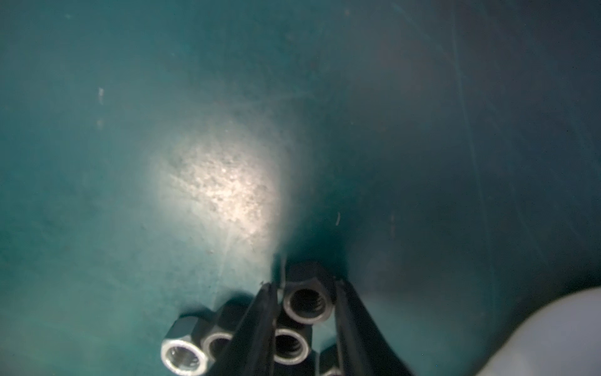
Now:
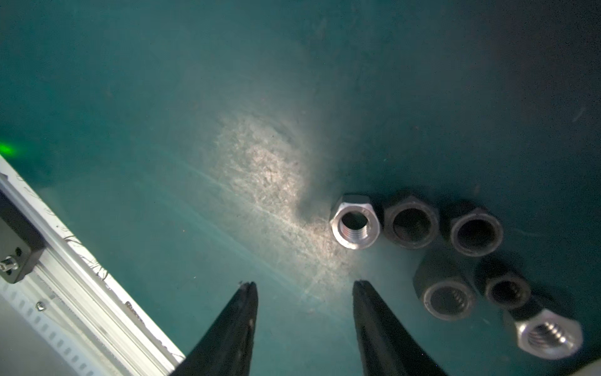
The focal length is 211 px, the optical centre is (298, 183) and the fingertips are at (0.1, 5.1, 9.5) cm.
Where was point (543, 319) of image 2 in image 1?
out of view
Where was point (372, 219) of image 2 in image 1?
[197, 354]
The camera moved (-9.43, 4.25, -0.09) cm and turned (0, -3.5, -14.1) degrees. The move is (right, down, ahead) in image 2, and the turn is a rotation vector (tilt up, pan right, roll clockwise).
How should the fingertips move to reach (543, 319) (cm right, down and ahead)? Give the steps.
Match in image 1: out of view, so can't triangulate
Depth ≈ 9.8 cm
Right of the camera ≈ 11.4 cm
Down from the camera ≈ 5.9 cm
From the fingertips = (right, down, depth) - fingertips = (11.4, 5.9, 9.8) - (0.1, 5.1, 9.5) = (11.3, 0.8, 0.3) cm
Between the fingers? no
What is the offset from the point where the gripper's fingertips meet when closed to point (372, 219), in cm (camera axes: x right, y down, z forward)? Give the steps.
Match in image 1: (197, 354)
Lens distortion: small
With the camera's turn undone = (197, 354) rotated by (0, 3.5, 14.1) degrees = (175, 321)
Shift in x = 175 - 372 = -197 px
Pixels from centre = 175 - 298 = -123 px
Depth = (focal length × move right - pixels from centre × move ahead) / shift = (211 × (-9.43) - (-123) × (-0.09)) / (-197) = (-1989.73 - 11.07) / (-197) = -2000.8 / (-197) = 10.2 cm
Right of the camera = (x - centre x) × depth / focal length = (372 - 298) × 10.2 / 211 = 3.6 cm
Down from the camera = (y - centre y) × depth / focal length = (219 - 183) × 10.2 / 211 = 1.7 cm
From the fingertips = (right, down, depth) - fingertips = (3.6, 1.7, 10.2) - (0.1, 5.1, 9.5) = (3.5, -3.4, 0.7) cm
Between the fingers? no
